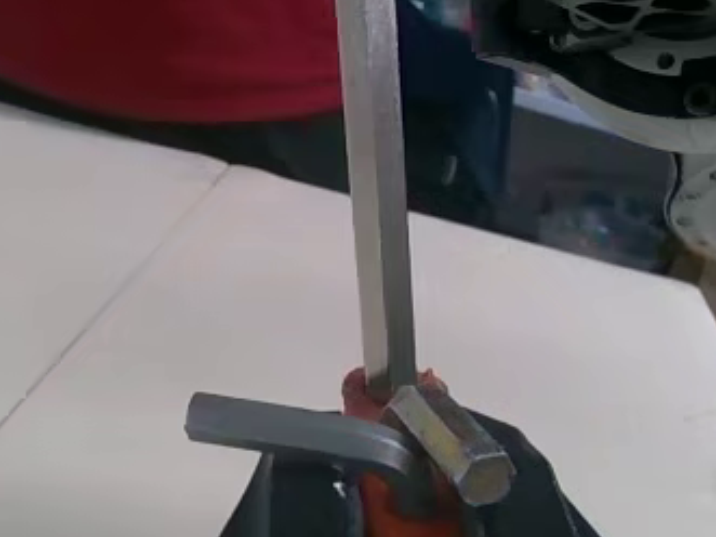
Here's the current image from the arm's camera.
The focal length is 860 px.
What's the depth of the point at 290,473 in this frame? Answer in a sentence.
The distance from the camera to the point at 290,473 is 0.075 meters.

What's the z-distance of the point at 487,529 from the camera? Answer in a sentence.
The camera sees the point at 487,529 at a depth of 0.070 meters.

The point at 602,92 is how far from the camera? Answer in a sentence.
The z-distance from the camera to the point at 602,92 is 0.149 meters.

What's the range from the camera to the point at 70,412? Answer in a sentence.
The z-distance from the camera to the point at 70,412 is 0.348 meters.

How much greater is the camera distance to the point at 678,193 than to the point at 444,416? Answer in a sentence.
Along the depth axis, the point at 678,193 lies beyond the point at 444,416 by 0.156 meters.

